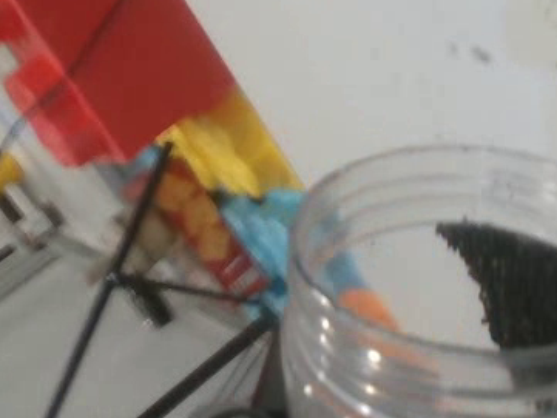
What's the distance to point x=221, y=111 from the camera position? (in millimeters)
987 millimeters
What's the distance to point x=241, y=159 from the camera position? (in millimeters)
1004 millimeters
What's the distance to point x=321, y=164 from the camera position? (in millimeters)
692 millimeters
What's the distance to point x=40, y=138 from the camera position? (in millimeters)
979 millimeters
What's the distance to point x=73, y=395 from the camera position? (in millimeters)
1835 millimeters
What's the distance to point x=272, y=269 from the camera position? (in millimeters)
1175 millimeters
